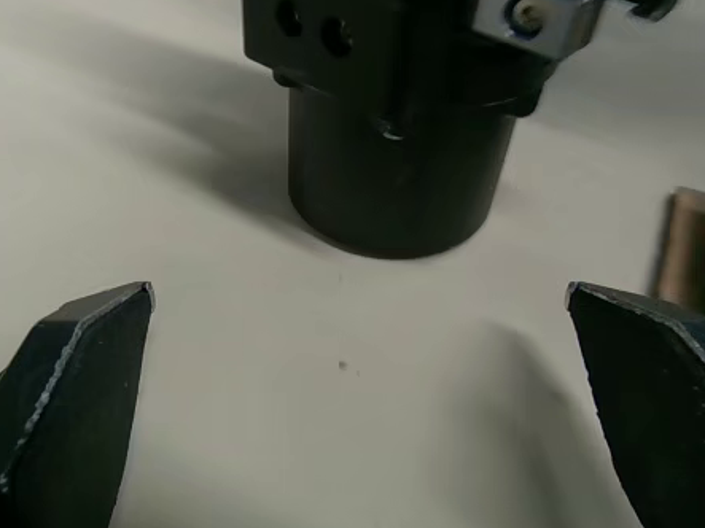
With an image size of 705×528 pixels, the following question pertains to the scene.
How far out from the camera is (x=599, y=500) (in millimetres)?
97

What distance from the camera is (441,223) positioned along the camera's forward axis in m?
0.126

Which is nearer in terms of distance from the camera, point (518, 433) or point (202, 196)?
point (518, 433)

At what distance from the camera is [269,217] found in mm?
137

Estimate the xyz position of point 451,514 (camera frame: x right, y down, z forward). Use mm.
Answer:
(15, 38, 95)

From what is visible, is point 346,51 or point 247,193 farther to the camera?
point 247,193

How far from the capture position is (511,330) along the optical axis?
0.121 meters

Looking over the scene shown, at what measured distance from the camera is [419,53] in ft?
0.287

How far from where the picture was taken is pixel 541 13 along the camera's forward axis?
3.21 inches

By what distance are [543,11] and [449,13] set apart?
12 mm

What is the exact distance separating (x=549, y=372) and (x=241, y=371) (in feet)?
0.182

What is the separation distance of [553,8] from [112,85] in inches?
4.94

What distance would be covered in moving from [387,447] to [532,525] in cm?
2.4

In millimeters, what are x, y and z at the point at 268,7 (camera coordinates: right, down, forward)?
(-13, -40, 95)

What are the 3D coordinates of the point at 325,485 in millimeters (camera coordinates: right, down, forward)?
(-4, 34, 96)

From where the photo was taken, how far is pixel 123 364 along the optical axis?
0.084 m

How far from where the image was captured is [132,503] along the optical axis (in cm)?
9.1

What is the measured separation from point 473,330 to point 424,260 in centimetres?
2.0

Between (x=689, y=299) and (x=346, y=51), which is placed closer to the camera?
(x=346, y=51)

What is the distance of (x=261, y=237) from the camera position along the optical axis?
0.436 feet

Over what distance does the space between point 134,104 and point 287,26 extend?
0.080m
